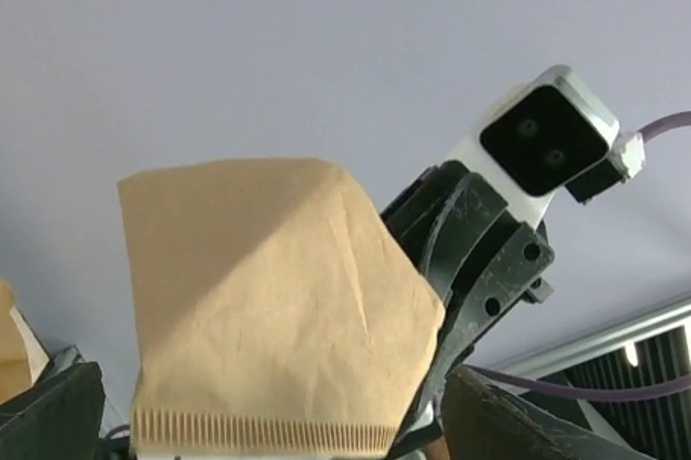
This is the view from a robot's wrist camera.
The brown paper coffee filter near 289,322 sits 1.7 cm from the gripper's fingertips.
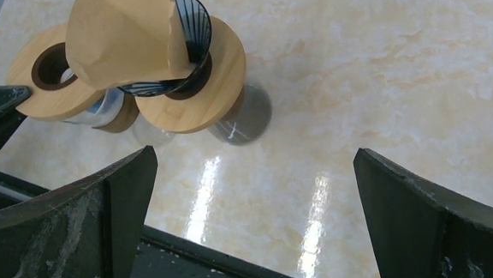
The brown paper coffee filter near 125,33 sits 14.2 cm from the gripper's fingertips.
